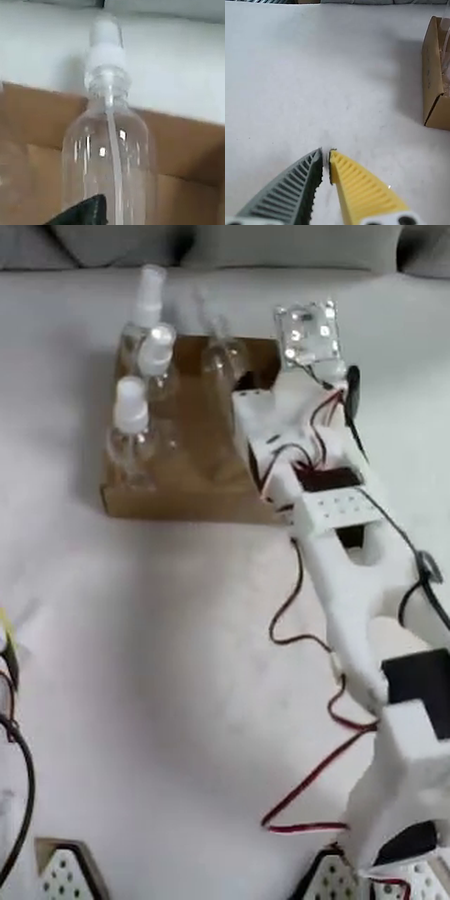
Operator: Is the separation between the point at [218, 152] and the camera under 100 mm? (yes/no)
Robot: no
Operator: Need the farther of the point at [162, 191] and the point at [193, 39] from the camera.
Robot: point at [193, 39]
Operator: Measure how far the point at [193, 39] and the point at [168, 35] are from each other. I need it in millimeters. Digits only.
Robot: 20
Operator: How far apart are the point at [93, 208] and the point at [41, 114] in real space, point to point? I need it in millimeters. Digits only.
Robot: 123
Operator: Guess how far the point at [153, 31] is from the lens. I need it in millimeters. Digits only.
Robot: 345
